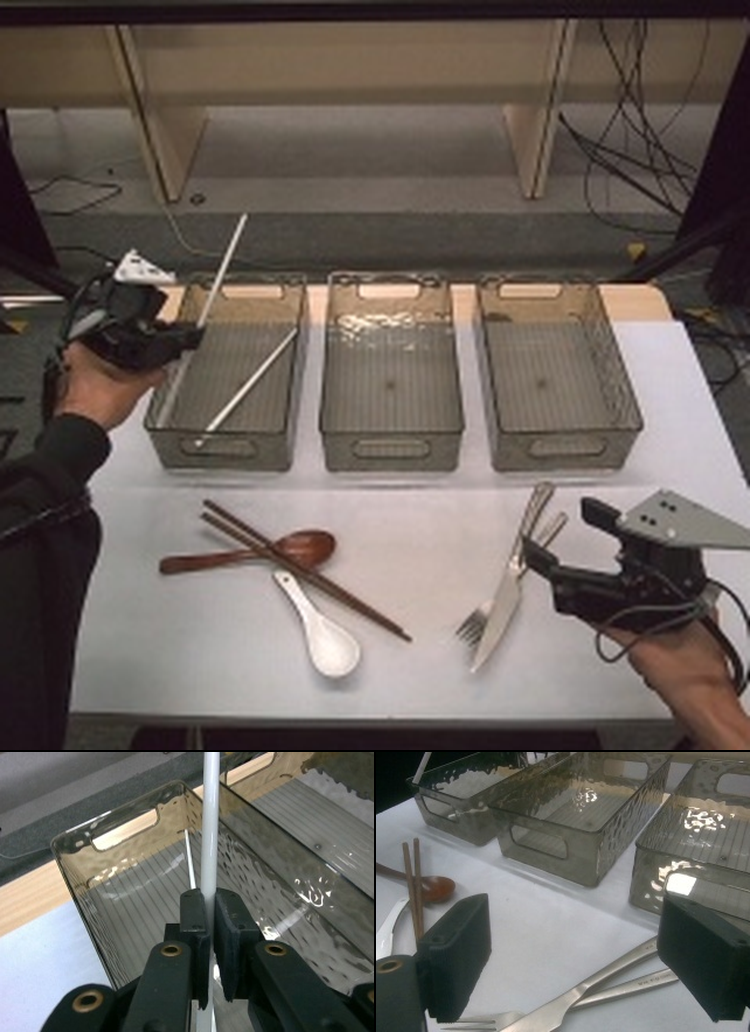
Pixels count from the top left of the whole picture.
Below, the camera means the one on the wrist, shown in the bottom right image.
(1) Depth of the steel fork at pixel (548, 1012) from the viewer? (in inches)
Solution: Roughly 7.6 inches from the viewpoint.
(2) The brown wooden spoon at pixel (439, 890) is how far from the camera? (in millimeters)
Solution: 291 millimeters, roughly.
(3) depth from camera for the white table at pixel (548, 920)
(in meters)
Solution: Around 0.273 meters.
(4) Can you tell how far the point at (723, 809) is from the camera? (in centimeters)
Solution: Looks like 40.2 centimeters.
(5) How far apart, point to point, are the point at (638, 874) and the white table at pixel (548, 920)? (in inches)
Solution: roughly 4.1 inches
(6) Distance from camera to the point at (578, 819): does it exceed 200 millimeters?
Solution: Yep
